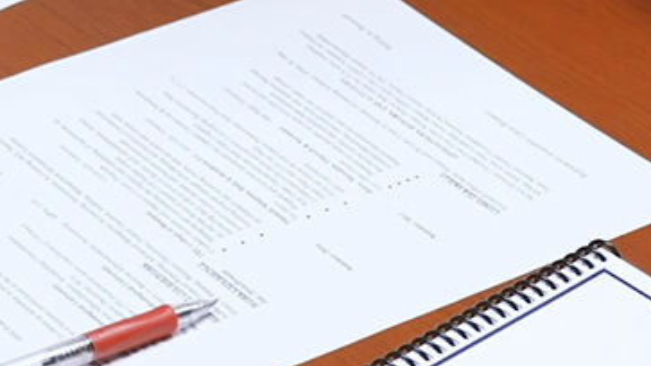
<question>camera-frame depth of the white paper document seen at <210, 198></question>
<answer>948mm</answer>
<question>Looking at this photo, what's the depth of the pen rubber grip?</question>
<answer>873mm</answer>
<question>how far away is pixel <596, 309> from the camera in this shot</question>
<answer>891mm</answer>
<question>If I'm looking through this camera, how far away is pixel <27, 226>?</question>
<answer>928mm</answer>
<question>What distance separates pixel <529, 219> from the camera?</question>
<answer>942mm</answer>
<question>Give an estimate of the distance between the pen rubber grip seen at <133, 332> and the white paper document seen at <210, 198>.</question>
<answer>90mm</answer>
